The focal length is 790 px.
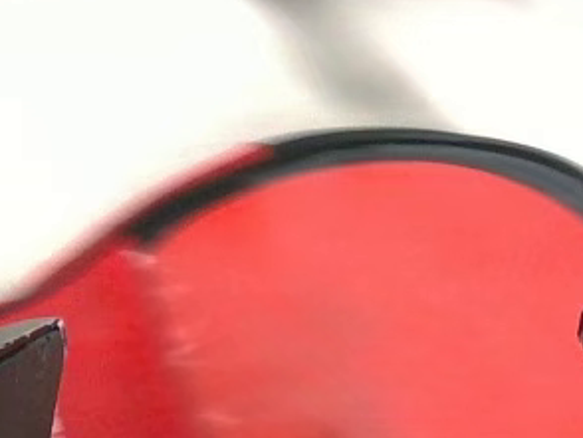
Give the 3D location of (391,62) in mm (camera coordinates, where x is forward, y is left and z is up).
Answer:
(296, -37, 58)

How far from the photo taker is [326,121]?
10.70 inches

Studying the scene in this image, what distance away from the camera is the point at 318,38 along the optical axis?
0.29 m

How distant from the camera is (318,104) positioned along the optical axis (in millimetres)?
275

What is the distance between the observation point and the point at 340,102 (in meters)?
0.28

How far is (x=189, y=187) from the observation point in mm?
240

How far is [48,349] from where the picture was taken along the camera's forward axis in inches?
3.79

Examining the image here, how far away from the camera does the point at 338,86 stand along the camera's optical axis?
28.3 centimetres

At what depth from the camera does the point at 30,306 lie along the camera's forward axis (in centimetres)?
21.0

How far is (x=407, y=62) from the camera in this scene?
298mm
